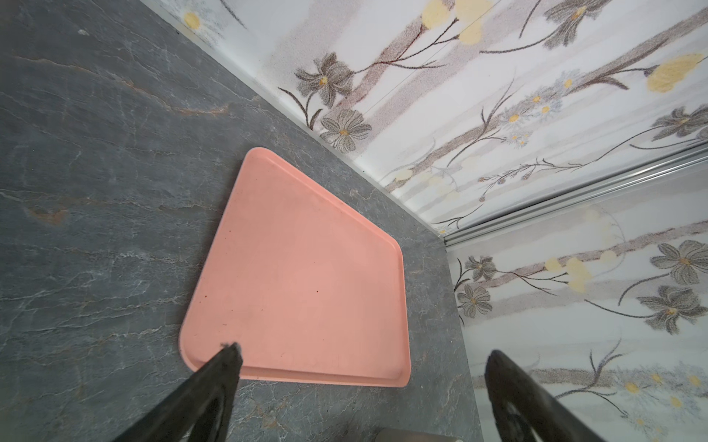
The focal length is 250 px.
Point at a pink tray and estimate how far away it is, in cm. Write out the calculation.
Position in the image: (299, 267)
Edges: (293, 381), (305, 175)
Span in pixels = sqrt((305 - 293)**2 + (381 - 175)**2) = 206 px
Real span ~ 27.3 cm
Depth = focal length * real span / span in pixels = 250 * 27.3 / 206 = 33.1 cm
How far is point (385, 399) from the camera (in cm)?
39.4
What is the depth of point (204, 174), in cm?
28.9
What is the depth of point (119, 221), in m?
0.22
